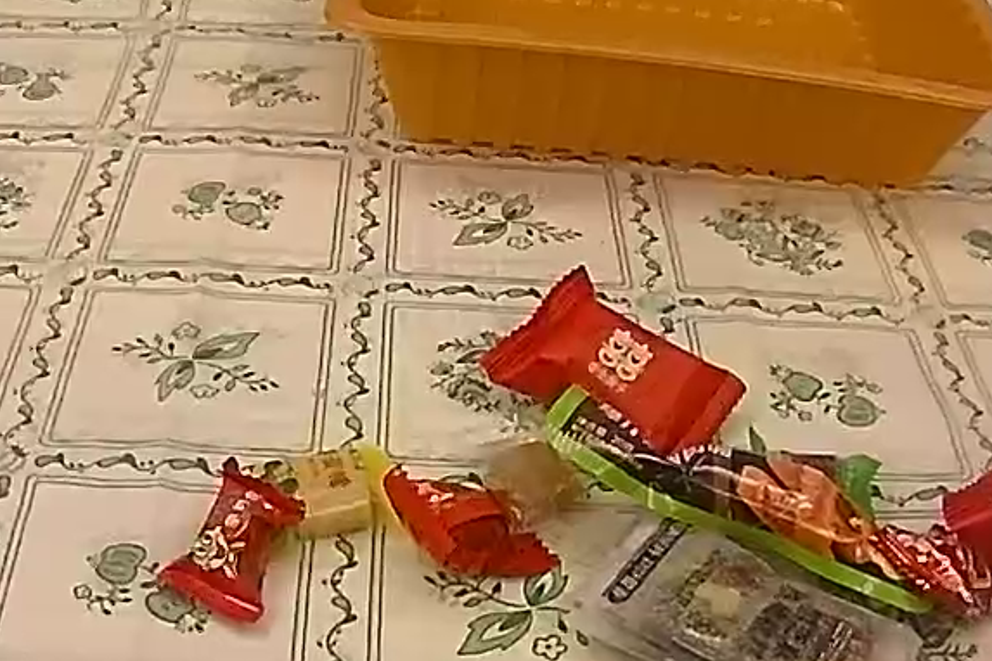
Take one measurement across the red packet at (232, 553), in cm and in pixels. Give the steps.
Physical size ≈ 3.7 cm
Opposite edges: (203, 605), (272, 485)
Size in the image = √((272 - 203)² + (605 - 485)²) = 138 px
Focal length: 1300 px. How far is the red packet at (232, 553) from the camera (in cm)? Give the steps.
Distance = focal length × physical size / size in the image = 1300 × 3.7 / 138 = 34.9 cm
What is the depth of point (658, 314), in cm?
44.1
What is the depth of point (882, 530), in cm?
34.0
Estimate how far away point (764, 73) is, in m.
0.447
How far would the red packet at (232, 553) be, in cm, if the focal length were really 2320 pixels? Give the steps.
Distance = focal length × physical size / size in the image = 2320 × 3.7 / 138 = 62.2 cm
